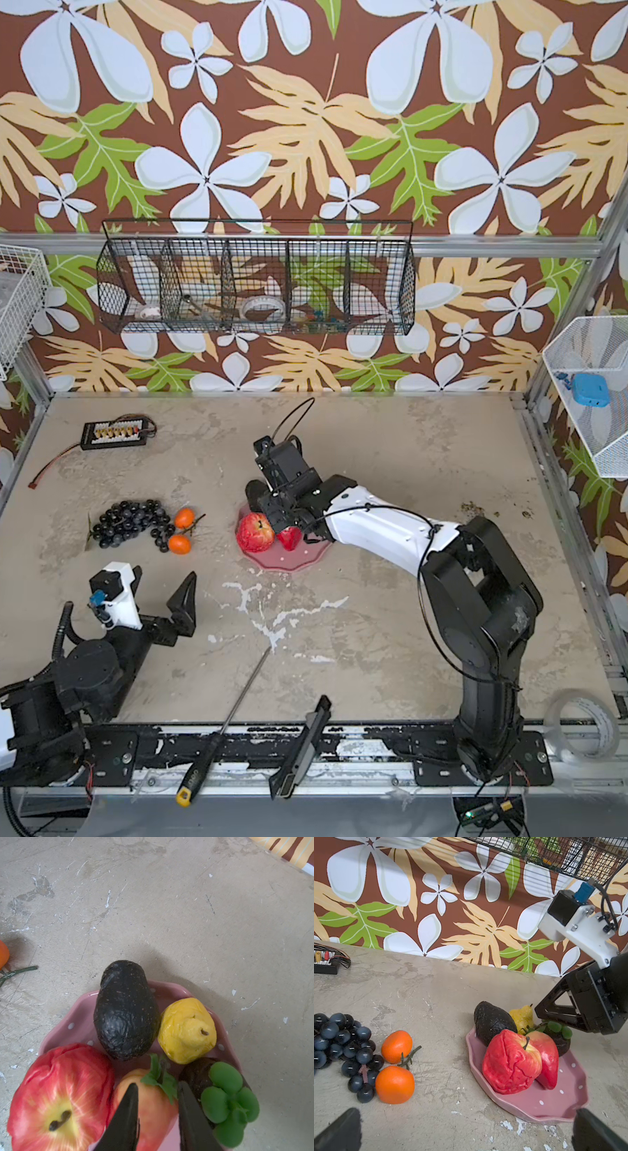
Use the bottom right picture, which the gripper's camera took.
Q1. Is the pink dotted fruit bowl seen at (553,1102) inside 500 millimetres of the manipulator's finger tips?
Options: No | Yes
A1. Yes

